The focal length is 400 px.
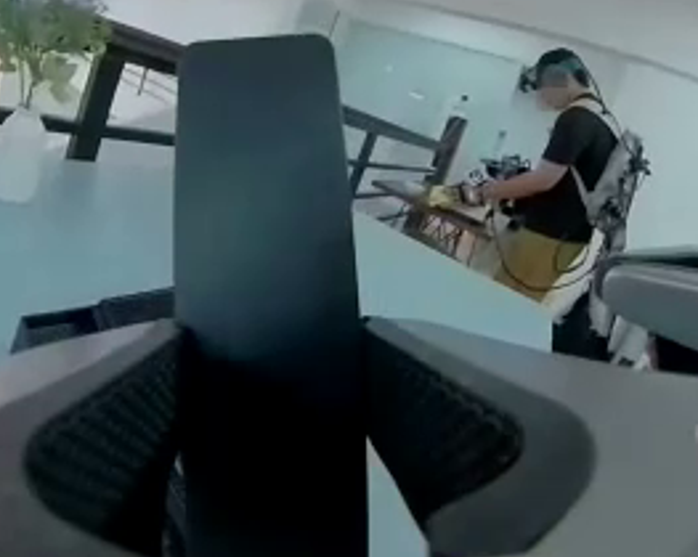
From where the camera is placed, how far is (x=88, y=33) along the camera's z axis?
0.379m

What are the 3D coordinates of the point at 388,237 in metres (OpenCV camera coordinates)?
(0.100, -0.099, 1.025)

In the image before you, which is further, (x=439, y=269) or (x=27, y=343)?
(x=439, y=269)

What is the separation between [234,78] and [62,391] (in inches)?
3.20

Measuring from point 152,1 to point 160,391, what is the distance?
6115mm

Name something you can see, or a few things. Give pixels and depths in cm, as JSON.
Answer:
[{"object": "handset", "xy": [264, 327], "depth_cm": 10.3}]

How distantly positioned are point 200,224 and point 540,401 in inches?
3.16

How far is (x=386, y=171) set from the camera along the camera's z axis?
2192 mm

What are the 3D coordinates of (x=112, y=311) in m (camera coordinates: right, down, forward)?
(-0.139, 0.028, 0.225)

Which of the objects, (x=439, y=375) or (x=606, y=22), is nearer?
(x=439, y=375)

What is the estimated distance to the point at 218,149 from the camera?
0.094m

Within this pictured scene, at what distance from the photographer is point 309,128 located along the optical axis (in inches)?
3.77

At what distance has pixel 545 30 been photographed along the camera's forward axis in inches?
102.74

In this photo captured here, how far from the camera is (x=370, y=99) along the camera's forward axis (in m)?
4.727

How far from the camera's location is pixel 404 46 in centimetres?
440.9

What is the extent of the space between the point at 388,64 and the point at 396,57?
5.63 inches

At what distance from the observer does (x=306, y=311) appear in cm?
10.3

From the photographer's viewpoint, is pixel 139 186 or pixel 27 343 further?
pixel 139 186
